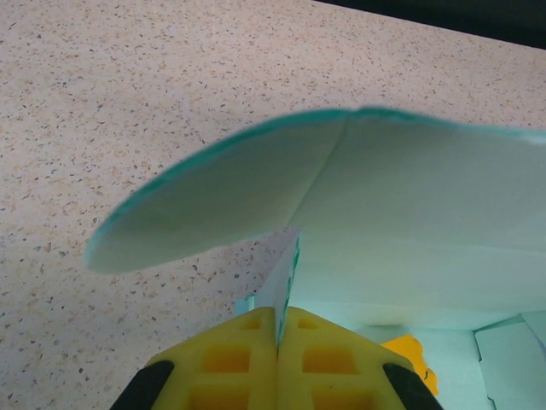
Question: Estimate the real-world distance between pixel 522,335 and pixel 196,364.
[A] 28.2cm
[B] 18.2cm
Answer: B

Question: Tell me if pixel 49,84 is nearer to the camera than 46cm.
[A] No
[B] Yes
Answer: B

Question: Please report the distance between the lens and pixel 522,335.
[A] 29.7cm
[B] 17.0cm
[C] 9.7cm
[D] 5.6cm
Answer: B

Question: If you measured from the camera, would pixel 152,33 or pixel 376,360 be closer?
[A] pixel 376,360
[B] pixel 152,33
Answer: A

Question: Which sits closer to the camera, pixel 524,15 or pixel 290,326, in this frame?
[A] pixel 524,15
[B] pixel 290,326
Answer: B

